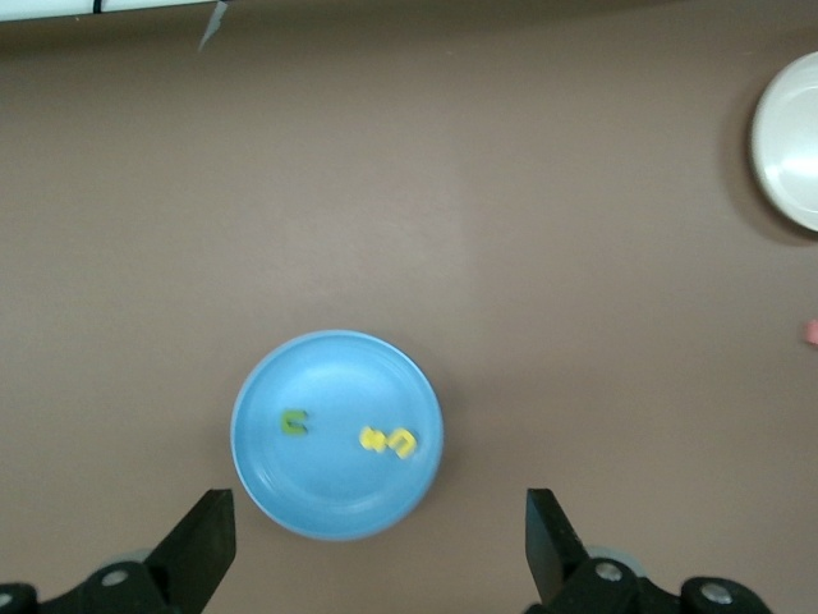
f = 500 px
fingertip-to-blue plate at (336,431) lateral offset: 0.065 meters left.
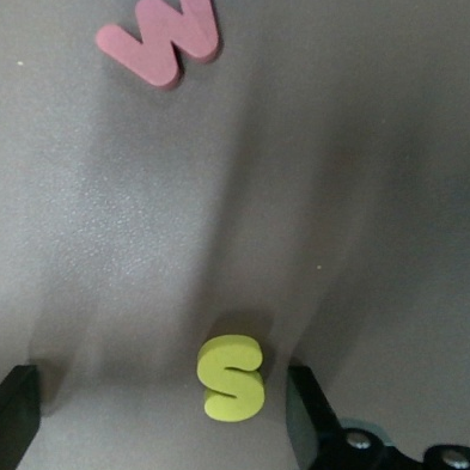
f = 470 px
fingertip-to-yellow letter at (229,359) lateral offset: 0.022 meters right.
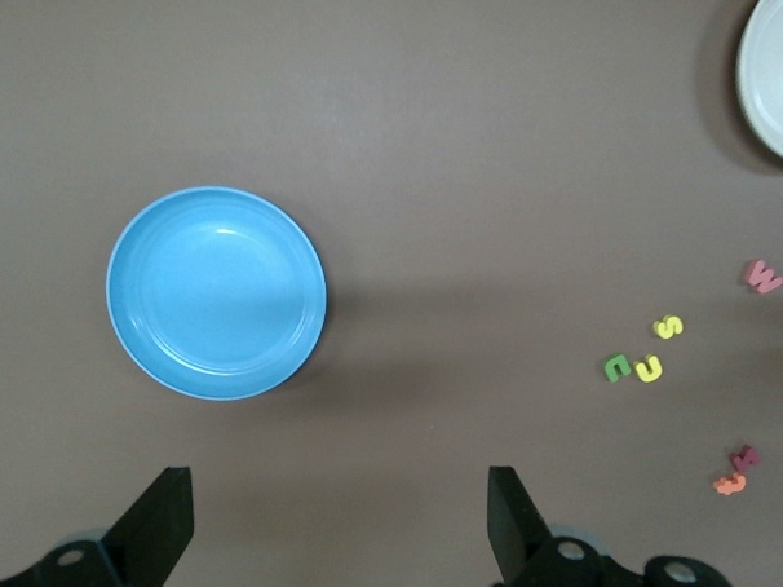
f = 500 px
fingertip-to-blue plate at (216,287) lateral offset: 0.138 meters left.
